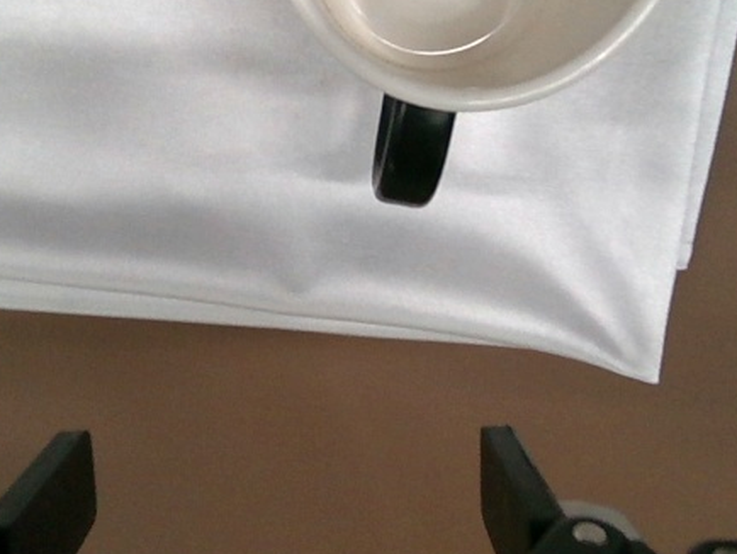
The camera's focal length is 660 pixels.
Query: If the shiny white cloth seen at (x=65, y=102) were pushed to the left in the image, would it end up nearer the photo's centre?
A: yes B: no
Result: B
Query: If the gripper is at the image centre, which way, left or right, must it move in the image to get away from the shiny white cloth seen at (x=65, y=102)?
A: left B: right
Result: B
